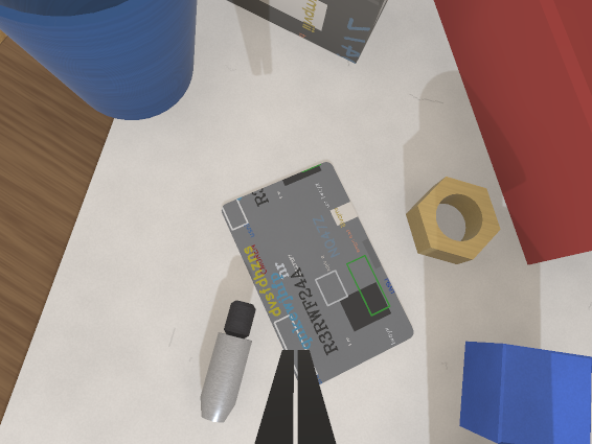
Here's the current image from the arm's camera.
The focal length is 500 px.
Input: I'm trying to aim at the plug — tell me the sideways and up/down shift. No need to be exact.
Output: Left 0.03 metres and down 0.02 metres
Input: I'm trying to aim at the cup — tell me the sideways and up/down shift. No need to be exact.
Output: Left 0.06 metres and up 0.09 metres
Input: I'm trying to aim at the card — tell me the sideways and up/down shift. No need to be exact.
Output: Right 0.01 metres and up 0.00 metres
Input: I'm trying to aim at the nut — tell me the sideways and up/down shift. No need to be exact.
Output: Right 0.08 metres and up 0.03 metres
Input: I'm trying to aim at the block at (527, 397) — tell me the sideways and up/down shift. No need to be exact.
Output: Right 0.08 metres and down 0.03 metres
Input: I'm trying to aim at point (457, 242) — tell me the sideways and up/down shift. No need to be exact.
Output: Right 0.07 metres and up 0.02 metres
